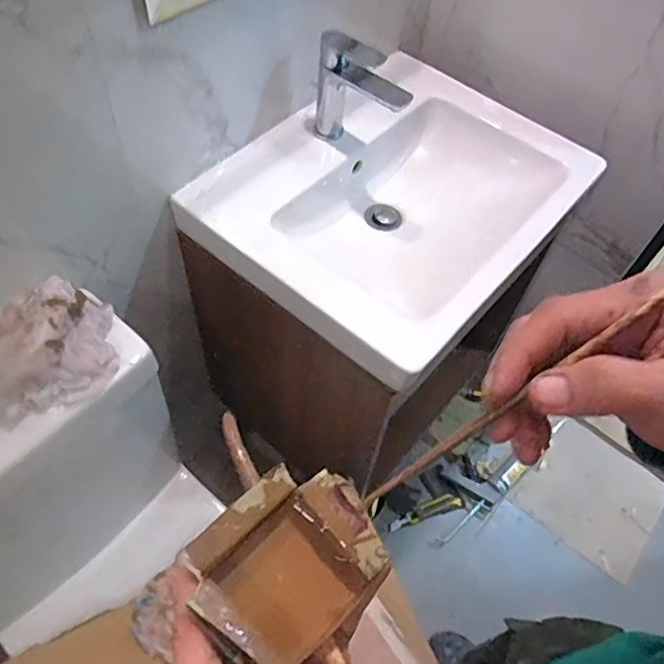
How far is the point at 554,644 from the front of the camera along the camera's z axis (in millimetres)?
615

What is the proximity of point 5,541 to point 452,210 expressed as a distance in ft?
3.00

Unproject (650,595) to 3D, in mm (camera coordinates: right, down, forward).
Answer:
(759, 627, 1417)

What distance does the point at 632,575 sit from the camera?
1.43 m

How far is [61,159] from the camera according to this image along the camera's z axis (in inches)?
27.19

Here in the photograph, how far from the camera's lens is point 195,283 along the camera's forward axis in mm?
1004

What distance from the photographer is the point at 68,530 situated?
104.0 cm

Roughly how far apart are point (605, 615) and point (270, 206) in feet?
4.16

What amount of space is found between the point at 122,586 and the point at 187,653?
892 mm

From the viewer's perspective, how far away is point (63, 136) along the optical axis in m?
0.68

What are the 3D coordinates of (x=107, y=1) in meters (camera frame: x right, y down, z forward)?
(-0.230, -0.339, 0.597)

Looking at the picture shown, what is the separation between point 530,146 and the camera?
0.97 m

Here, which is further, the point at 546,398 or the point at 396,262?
the point at 396,262

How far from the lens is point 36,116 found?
2.061 feet

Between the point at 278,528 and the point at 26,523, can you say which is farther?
the point at 26,523

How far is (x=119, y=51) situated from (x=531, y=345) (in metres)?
0.61

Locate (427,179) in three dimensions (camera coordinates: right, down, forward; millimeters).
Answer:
(161, -259, 989)

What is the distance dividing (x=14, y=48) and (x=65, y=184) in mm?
183

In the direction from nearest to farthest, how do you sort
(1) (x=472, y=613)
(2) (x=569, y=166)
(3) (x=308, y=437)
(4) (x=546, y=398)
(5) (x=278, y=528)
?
1. (4) (x=546, y=398)
2. (5) (x=278, y=528)
3. (2) (x=569, y=166)
4. (3) (x=308, y=437)
5. (1) (x=472, y=613)

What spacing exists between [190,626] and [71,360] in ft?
1.70

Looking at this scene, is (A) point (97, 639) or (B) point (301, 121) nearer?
(A) point (97, 639)

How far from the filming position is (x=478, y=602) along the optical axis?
56.73 inches

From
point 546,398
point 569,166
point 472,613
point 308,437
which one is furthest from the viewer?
point 472,613
